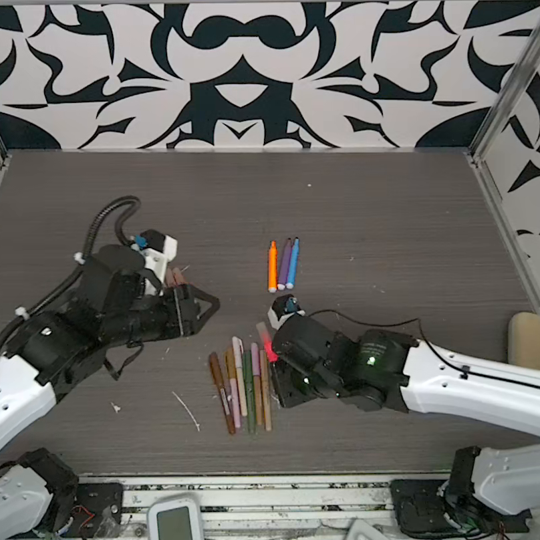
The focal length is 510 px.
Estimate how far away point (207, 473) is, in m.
0.788
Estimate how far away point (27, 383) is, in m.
0.492
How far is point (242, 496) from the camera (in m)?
0.775
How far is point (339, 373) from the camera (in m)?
0.594
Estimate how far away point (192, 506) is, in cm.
71.2
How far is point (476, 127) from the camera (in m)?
1.222
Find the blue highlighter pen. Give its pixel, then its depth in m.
(295, 256), 1.029 m
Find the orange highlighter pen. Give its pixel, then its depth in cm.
(273, 247), 104.6 cm
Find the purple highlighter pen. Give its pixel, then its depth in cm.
(284, 265), 101.6 cm
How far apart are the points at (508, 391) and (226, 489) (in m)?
0.478
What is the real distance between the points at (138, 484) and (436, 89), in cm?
99.8
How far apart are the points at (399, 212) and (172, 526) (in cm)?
75.4
